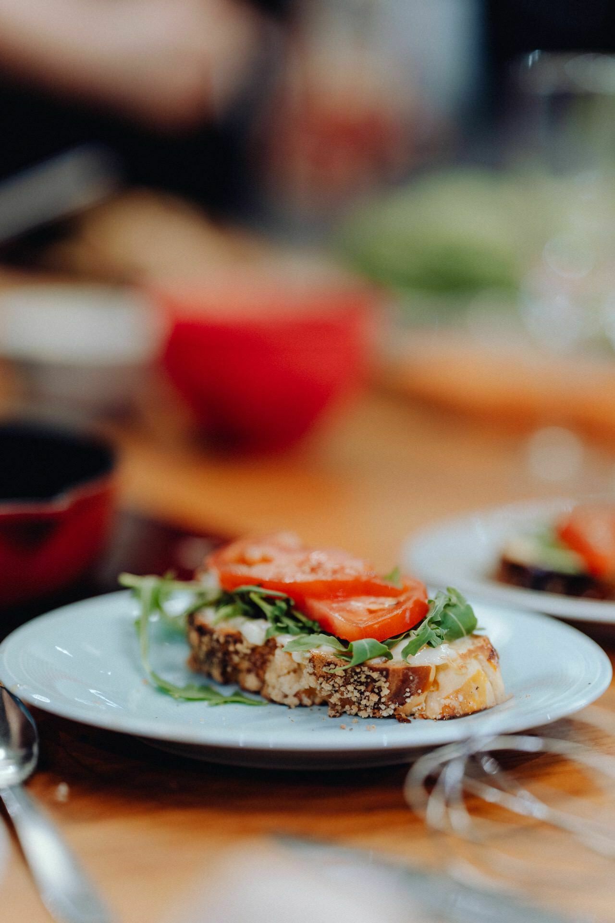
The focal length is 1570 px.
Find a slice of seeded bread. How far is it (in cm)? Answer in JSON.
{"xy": [354, 685], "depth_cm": 52.5}
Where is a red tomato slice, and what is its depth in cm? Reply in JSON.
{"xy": [297, 569], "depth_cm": 56.4}
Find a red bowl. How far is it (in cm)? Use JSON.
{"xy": [265, 356], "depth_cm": 101.9}
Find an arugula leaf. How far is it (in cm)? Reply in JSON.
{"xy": [155, 605], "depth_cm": 60.2}
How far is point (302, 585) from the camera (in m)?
0.551
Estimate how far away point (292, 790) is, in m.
0.504
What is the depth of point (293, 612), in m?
0.553
